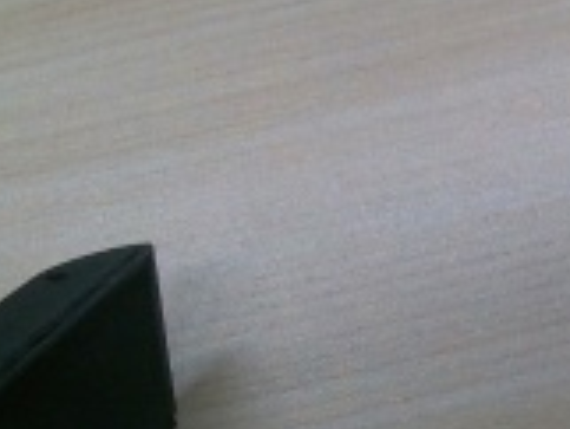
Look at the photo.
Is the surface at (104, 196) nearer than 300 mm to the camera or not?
Yes

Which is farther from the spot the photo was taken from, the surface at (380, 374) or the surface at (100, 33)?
The surface at (100, 33)

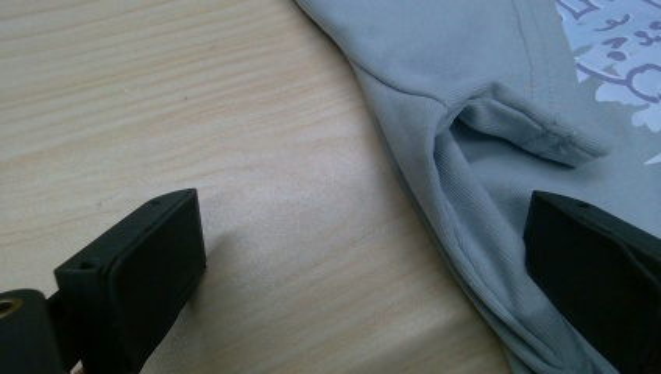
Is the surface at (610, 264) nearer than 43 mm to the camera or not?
No

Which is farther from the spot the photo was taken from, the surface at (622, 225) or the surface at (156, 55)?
The surface at (156, 55)

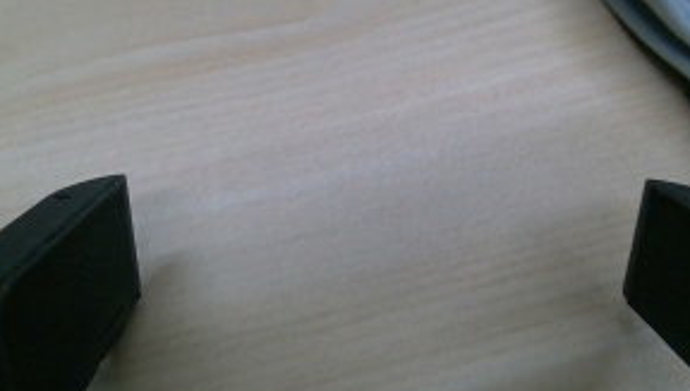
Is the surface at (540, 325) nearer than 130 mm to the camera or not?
Yes

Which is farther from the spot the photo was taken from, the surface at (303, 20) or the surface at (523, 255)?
The surface at (303, 20)

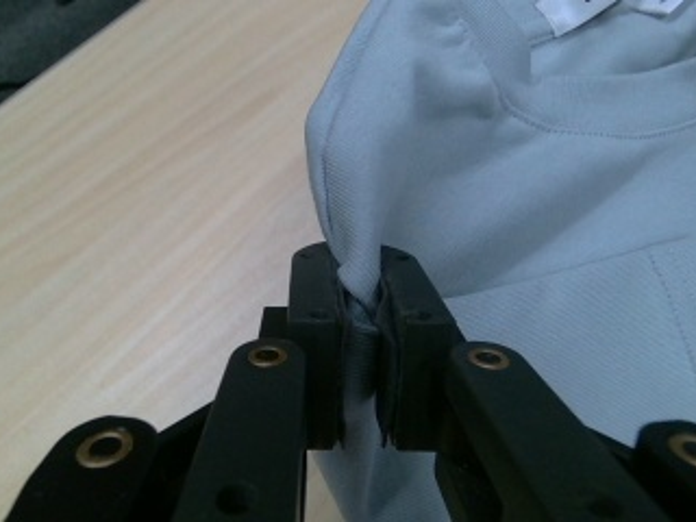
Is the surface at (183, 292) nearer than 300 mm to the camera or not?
Yes

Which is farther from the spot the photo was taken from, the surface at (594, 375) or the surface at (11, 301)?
The surface at (11, 301)

